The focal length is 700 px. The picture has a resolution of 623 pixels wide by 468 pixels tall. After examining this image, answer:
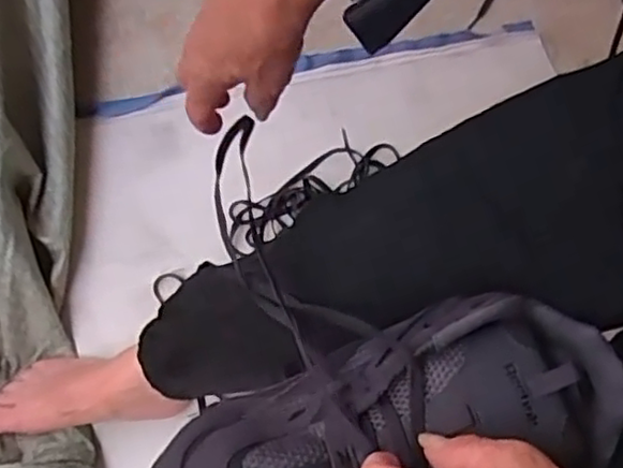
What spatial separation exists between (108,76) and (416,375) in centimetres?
65.2

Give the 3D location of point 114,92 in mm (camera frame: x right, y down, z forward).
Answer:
(-232, -168, 872)

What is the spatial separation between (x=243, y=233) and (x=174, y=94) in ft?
0.65

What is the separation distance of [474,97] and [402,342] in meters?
0.53

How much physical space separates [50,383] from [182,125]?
1.058 ft

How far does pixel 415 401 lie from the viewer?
1.166 feet

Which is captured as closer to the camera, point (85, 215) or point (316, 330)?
point (316, 330)

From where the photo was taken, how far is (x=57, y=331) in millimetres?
794

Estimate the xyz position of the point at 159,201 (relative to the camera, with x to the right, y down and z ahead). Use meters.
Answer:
(-0.177, -0.038, 0.850)

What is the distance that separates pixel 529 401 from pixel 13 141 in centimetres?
61.9

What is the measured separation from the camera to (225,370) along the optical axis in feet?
1.96

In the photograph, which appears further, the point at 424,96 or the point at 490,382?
the point at 424,96

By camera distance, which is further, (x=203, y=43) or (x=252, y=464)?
(x=203, y=43)

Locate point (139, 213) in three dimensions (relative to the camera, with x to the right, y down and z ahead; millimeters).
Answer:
(-198, -24, 849)

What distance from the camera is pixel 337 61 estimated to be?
0.86 metres

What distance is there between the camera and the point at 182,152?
2.802 feet

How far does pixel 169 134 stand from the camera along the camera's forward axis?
0.86 meters

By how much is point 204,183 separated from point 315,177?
133 millimetres

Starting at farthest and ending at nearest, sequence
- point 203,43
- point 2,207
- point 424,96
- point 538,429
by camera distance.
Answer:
point 424,96, point 2,207, point 203,43, point 538,429

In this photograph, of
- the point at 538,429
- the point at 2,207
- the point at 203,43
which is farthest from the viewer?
the point at 2,207

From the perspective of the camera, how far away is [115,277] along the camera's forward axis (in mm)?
830

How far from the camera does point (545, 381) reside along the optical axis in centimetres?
35.4

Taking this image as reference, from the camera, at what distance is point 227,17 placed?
0.42 metres
